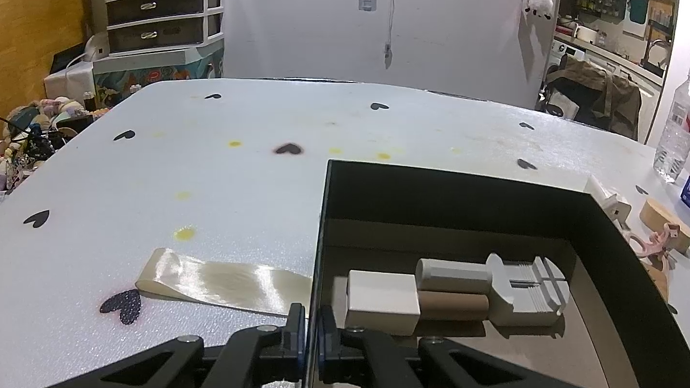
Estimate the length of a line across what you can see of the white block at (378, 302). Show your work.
Real size ≈ 4.0 cm
Edges: (347, 300), (419, 306)
Apparent size = √((419 − 347)² + (306 − 300)²) = 72 px
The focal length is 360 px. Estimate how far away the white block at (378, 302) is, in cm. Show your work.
Depth = focal length × real size / apparent size = 360 × 4.0 / 72 = 20.0 cm
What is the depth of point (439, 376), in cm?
7.5
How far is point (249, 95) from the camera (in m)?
0.523
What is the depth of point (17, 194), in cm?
29.8
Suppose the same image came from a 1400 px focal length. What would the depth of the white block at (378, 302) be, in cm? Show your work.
Depth = focal length × real size / apparent size = 1400 × 4.0 / 72 = 77.8 cm
